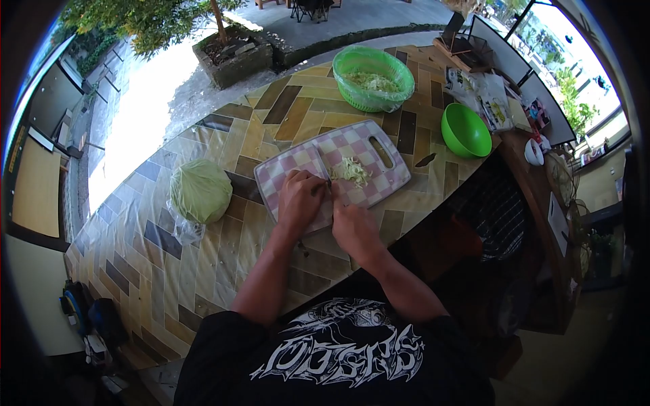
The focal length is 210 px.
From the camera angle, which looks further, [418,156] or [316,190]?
[418,156]

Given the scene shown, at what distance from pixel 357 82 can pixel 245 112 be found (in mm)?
345

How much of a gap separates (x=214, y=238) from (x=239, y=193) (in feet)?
0.41

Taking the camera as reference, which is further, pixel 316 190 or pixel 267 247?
pixel 316 190

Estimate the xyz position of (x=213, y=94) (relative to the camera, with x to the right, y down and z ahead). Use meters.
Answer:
(-1.184, -1.111, 1.826)

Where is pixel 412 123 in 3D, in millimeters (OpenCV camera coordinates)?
(276, -228, 575)

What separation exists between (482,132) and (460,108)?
104 millimetres

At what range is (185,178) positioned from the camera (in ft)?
1.23

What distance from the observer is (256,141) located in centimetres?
52.5

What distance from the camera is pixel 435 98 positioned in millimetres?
620

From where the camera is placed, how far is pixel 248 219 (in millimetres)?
463

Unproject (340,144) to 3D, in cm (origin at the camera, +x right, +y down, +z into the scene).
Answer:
(4.4, -13.3, 51.7)

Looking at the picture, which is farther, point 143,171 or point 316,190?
point 143,171

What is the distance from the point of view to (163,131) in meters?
1.67

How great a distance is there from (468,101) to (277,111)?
27.87 inches

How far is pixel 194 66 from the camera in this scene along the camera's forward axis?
6.263ft

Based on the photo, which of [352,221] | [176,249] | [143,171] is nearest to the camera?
[352,221]

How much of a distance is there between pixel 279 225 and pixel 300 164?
0.563 ft

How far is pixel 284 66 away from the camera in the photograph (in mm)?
2075

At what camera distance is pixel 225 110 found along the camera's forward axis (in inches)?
21.85

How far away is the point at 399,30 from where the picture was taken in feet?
7.87

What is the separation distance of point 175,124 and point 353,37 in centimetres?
245.3

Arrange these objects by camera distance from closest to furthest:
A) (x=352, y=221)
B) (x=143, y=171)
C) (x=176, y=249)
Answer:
(x=352, y=221) → (x=176, y=249) → (x=143, y=171)
